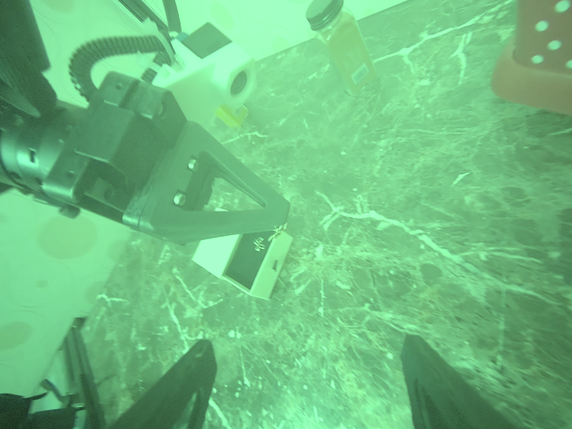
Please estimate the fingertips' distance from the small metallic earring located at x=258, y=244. Distance from the claw tips to the small metallic earring located at x=258, y=244 is estimated at 0.218 m.
